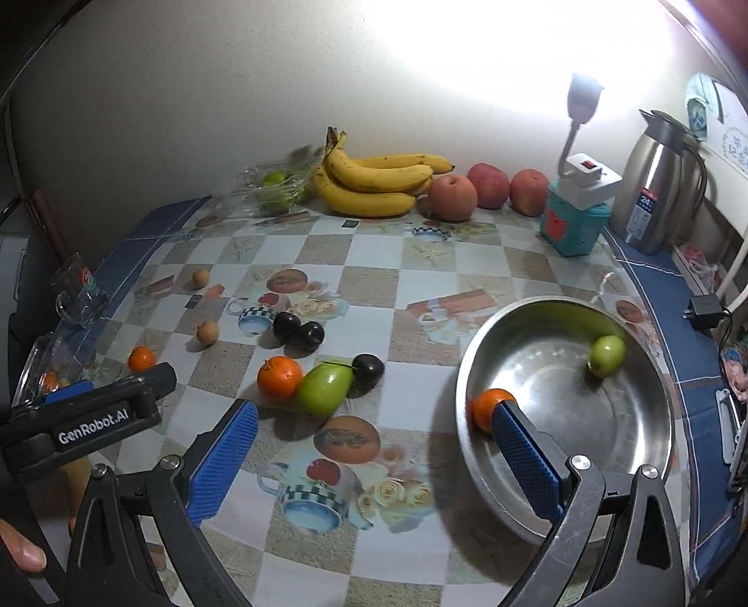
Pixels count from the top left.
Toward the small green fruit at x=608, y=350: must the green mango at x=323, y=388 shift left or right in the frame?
right
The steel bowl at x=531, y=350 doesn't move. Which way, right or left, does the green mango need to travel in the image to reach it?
right
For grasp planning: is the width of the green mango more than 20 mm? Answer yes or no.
Yes.
